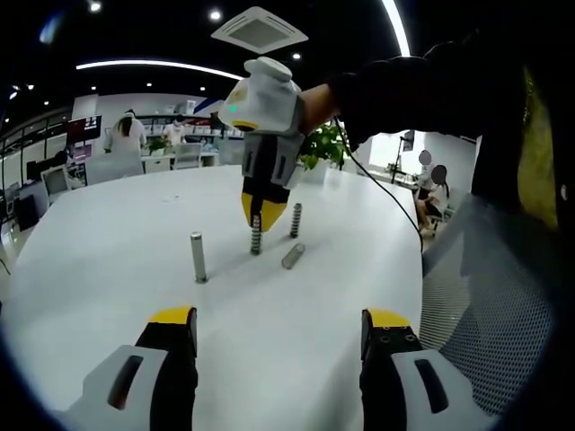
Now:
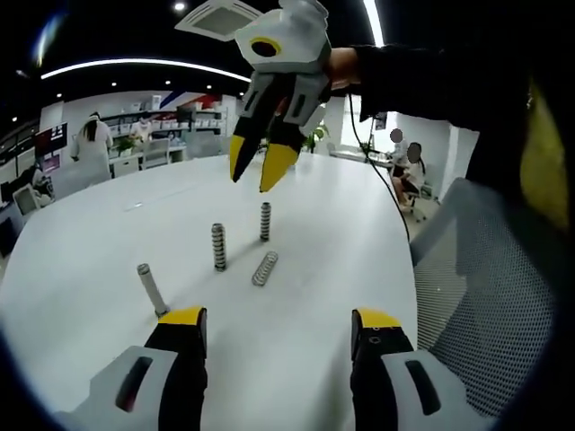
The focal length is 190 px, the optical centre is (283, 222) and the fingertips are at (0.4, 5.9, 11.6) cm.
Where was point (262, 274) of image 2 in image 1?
[290, 260]
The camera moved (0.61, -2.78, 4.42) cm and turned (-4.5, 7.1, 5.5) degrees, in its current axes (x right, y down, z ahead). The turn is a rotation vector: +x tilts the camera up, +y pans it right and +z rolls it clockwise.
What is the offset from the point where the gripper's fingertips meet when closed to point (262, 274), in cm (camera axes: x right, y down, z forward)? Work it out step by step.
Same point in image 1: (290, 260)
Lens distortion: small
Without the rotation = (290, 260) rotated by (4.5, -7.1, -5.5) degrees = (269, 245)
Shift in y = 245 − 274 = -29 px
Pixels from centre = 245 − 222 = 23 px
Depth = (focal length × move down − pixels from centre × move ahead) / shift = (190 × (-2.78) − 23 × 4.42) / (-29) = (-528.2 − 101.66) / (-29) = -629.86 / (-29) = 21.7 cm
Right of the camera ≈ -2.5 cm
Down from the camera ≈ 6.1 cm
Offset = (right, down, depth) − fingertips = (-2.5, 6.1, 21.7) − (0.4, 5.9, 11.6) = (-2.9, 0.2, 10.1) cm
If I closed now, would that point be between the fingertips? no
